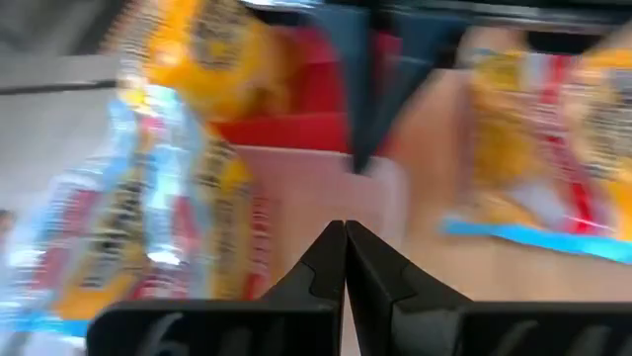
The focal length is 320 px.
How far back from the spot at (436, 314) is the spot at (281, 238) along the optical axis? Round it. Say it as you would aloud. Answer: Nineteen centimetres.
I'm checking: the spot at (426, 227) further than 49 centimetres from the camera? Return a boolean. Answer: False
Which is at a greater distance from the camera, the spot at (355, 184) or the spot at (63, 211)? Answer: The spot at (355, 184).
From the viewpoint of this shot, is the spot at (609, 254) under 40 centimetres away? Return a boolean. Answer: True
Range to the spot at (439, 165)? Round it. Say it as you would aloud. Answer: Twenty-three centimetres.
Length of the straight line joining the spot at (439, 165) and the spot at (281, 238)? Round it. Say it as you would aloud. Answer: Twelve centimetres.
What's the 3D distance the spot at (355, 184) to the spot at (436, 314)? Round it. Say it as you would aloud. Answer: Nineteen centimetres.
